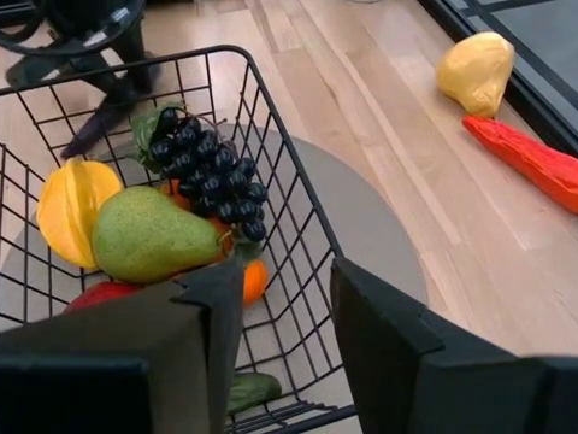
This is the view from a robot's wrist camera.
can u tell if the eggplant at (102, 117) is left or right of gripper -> Left.
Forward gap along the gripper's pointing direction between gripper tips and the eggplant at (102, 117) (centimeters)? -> Around 32.5 cm.
